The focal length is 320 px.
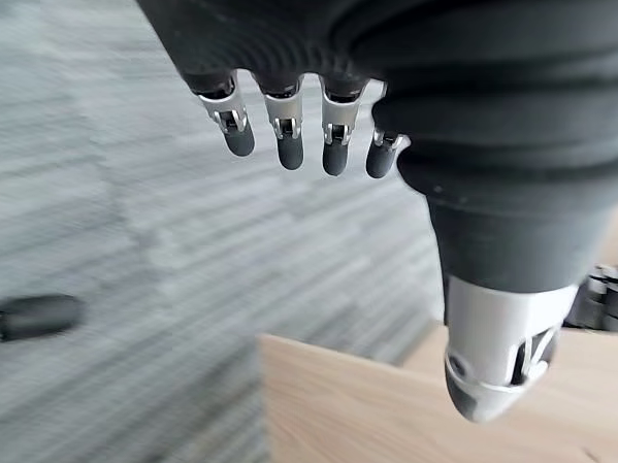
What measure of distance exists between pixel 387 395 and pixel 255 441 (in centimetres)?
41.4

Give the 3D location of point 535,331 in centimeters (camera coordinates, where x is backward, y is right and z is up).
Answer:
(-7.2, 5.1, -2.3)

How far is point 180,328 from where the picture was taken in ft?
2.022

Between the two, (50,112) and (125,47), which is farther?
(125,47)

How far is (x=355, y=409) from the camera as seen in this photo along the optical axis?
0.478 metres

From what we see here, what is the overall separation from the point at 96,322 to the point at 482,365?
2.025ft

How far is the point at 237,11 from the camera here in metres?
0.069

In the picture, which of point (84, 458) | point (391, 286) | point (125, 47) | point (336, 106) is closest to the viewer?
point (336, 106)

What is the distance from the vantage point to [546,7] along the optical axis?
0.047 m

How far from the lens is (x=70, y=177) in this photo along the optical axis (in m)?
0.540

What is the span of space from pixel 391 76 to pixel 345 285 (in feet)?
2.865

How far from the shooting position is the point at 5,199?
485mm

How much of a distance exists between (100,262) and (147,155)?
21.2cm

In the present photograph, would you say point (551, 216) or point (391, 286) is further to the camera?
point (391, 286)

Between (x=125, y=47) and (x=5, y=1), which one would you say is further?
(x=125, y=47)

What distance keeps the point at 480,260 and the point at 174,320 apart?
2.091 feet

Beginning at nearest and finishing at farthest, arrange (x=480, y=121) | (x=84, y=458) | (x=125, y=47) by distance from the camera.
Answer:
1. (x=480, y=121)
2. (x=84, y=458)
3. (x=125, y=47)

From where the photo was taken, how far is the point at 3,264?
475 mm

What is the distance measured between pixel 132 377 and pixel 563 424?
61.2 centimetres

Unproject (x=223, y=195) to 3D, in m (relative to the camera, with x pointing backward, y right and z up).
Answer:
(-0.707, -0.186, 0.078)

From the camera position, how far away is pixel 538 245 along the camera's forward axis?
0.064m

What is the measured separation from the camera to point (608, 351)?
783 millimetres

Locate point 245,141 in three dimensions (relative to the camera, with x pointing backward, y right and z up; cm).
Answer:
(-18.0, -3.5, 4.9)
